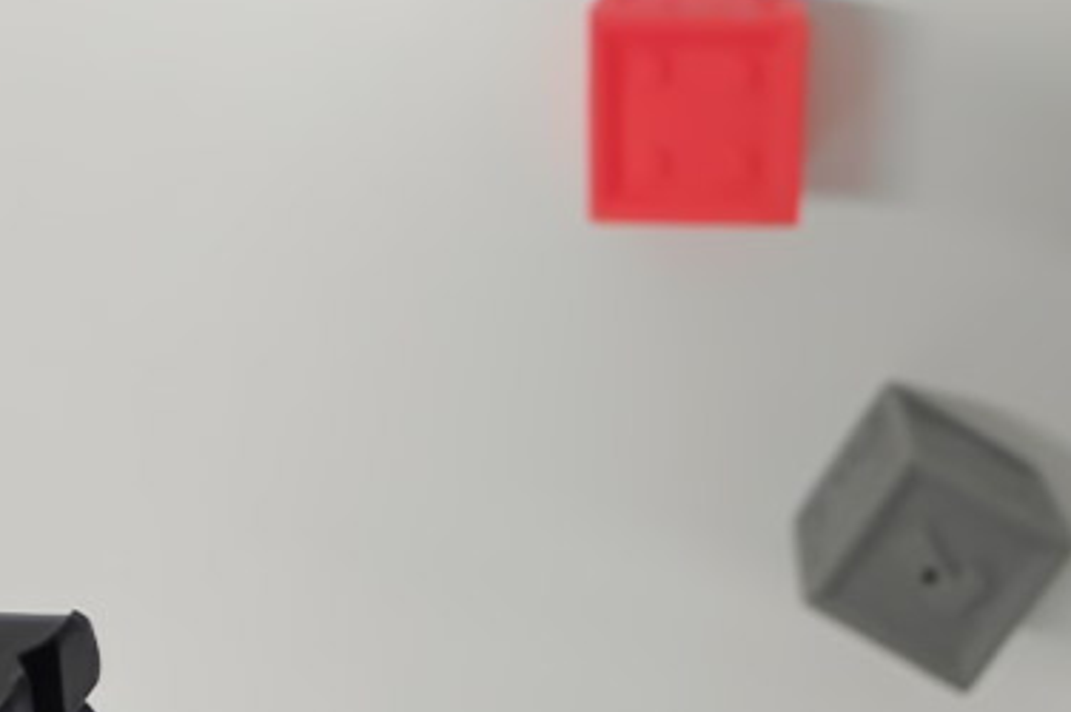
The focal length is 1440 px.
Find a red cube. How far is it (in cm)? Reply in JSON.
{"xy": [693, 69], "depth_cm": 35.8}
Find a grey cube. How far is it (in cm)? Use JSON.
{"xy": [935, 534], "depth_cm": 39.0}
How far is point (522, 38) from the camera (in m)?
0.407
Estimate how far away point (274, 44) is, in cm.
40.8
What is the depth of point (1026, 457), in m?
0.441
